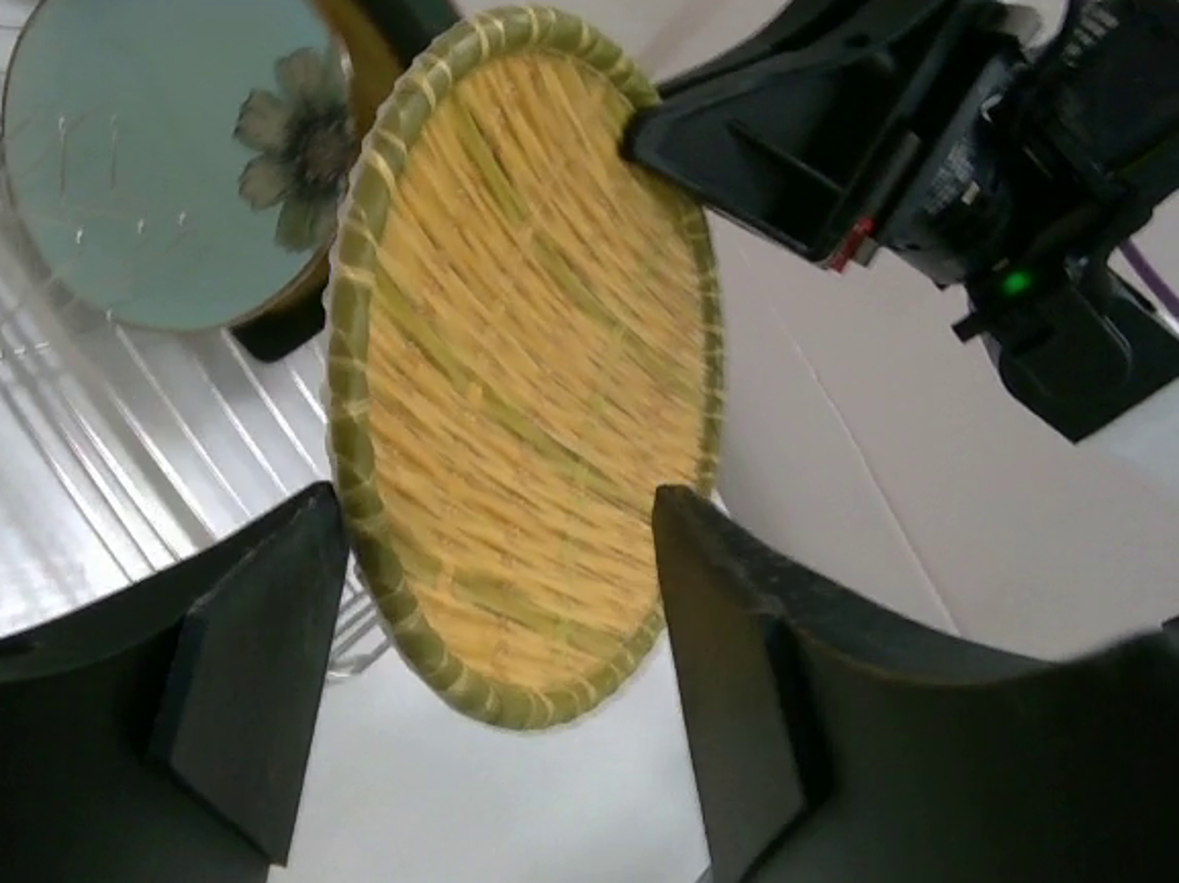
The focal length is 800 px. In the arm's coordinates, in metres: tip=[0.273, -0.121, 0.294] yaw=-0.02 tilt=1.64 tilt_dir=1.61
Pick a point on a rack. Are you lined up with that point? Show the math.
Rack: pixel (164, 438)
Spot straight below the gripper: (394, 572)
Offset right in the image ≈ -0.006 m
Offset up in the image ≈ 0.204 m
Image right, in the arm's axes = (cos(yaw), sin(yaw)) = (cos(-0.02), sin(-0.02)) = (1.000, -0.020)
Image up, in the arm's axes = (-sin(yaw), cos(yaw)) = (0.020, 1.000)
Move = offset right · image right + offset up · image up = -0.006 · (1.000, -0.020) + 0.204 · (0.020, 1.000) = (-0.002, 0.204) m
New position = tip + move = (0.273, -0.121) + (-0.002, 0.204) = (0.271, 0.083) m
Distance to move = √((-0.002)² + 0.204²) = 0.204 m
Lined up (within 0.02 m)? 0.204 ≥ 0.02, so no
